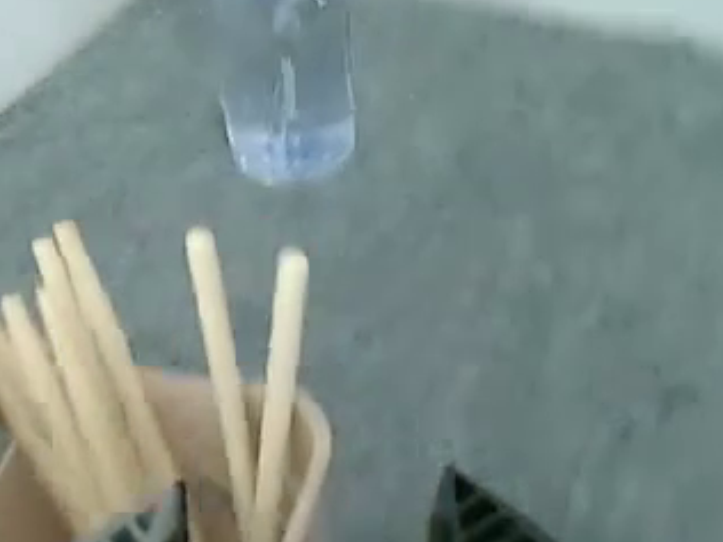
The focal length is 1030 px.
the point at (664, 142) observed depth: 479 millimeters
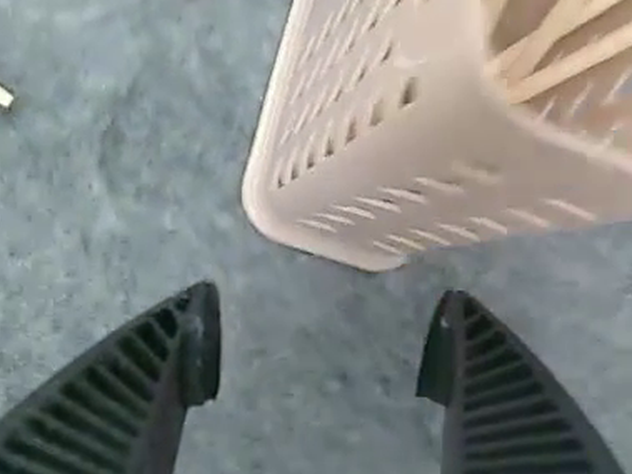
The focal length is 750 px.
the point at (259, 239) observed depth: 277 millimeters
